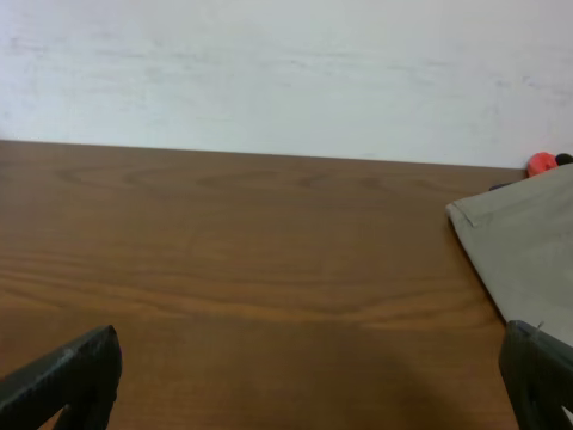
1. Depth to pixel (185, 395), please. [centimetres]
~26.3 centimetres.
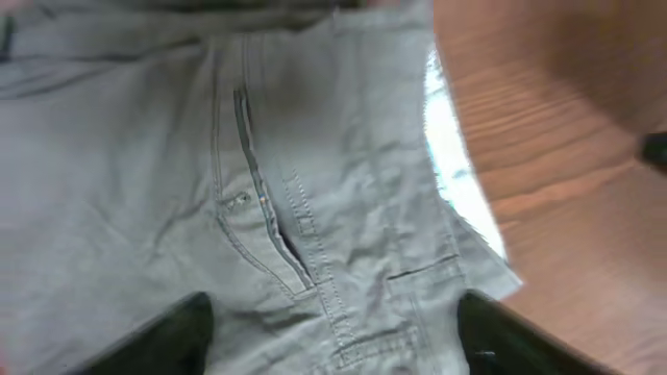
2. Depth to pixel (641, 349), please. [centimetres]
~31.7 centimetres.
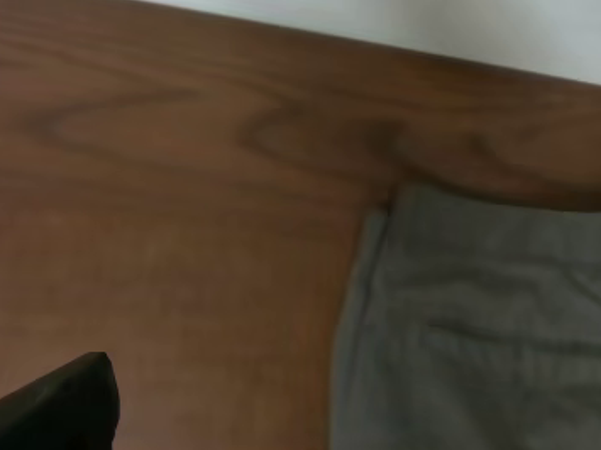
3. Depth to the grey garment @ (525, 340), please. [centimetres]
~34.8 centimetres.
